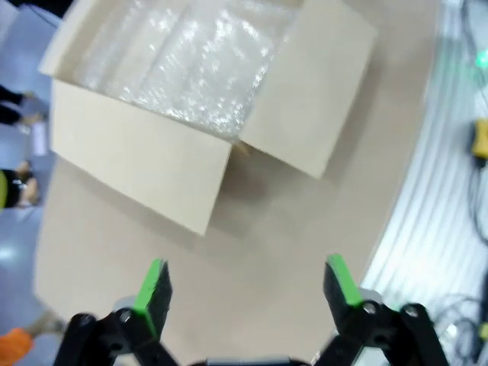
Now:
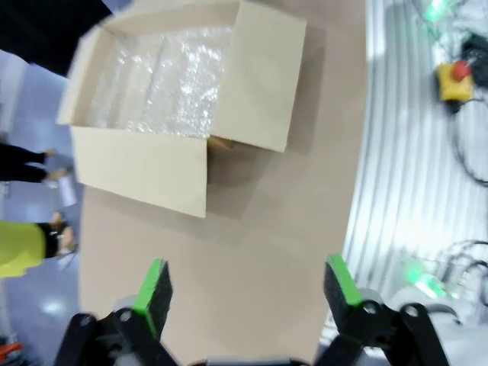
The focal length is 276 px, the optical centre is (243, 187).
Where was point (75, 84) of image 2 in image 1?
[71, 29]
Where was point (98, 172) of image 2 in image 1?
[77, 145]
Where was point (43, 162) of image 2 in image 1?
[19, 103]
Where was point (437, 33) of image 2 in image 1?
[482, 82]
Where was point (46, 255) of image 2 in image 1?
[5, 205]
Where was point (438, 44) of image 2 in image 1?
[480, 94]
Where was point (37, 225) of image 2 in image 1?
[2, 172]
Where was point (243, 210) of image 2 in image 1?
[249, 231]
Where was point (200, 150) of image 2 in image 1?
[221, 155]
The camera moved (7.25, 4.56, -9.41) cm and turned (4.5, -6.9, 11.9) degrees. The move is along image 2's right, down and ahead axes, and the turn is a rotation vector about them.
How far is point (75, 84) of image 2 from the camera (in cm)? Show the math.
Match in image 1: (71, 29)
Lens distortion: too large to triangulate
Depth by eye ≈ 53.2 cm
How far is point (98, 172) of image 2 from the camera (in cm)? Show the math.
Match in image 1: (77, 145)
Lens distortion: too large to triangulate
Depth by eye ≈ 51.1 cm
